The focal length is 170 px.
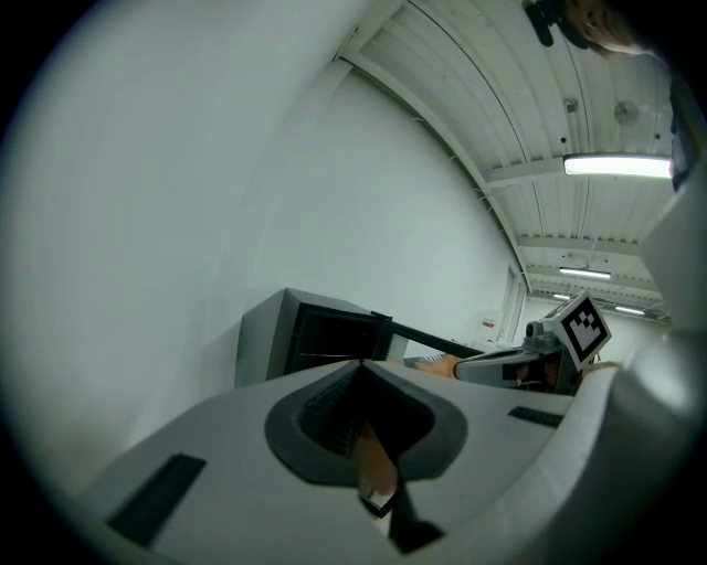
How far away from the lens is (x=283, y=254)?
78.4 cm

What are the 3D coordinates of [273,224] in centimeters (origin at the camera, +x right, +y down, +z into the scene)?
(-40.2, -26.9, 73.9)

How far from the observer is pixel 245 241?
2.118 feet

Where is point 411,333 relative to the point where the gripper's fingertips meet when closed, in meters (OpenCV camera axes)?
(0.200, 0.151, 0.488)

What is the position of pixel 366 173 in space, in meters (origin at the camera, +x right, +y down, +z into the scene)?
(0.063, -0.682, 0.965)

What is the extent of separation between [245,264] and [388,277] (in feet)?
2.829

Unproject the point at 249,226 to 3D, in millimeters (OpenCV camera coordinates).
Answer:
(-473, -235, 645)

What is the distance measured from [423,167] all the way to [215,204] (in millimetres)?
1507

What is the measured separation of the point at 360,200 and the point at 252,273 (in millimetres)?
734

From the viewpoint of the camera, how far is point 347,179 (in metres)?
0.907

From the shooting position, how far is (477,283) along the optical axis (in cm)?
194.6

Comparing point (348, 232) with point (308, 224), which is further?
point (348, 232)

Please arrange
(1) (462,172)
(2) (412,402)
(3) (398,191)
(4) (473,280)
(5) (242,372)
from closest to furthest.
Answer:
(2) (412,402) < (5) (242,372) < (3) (398,191) < (1) (462,172) < (4) (473,280)

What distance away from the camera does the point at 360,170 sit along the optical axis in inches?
37.06

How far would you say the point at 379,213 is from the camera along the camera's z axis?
104.8 centimetres

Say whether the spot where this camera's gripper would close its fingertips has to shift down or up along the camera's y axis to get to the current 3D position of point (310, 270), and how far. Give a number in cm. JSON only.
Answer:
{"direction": "up", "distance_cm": 10.1}

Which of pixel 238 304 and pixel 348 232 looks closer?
pixel 238 304

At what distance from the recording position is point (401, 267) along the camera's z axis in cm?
119.7

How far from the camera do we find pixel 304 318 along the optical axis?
0.524 meters

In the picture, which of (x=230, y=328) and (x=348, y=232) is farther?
(x=348, y=232)

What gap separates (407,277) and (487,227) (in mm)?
1862

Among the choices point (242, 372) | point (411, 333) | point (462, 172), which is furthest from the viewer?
point (462, 172)

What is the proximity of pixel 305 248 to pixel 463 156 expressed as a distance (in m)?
1.808

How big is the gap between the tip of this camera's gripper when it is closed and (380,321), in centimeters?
59.6

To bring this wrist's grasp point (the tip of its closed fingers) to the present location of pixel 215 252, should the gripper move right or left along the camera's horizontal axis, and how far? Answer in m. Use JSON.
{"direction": "left", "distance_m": 0.587}

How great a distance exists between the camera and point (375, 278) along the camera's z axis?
109.0 centimetres

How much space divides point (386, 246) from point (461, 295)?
124.1cm
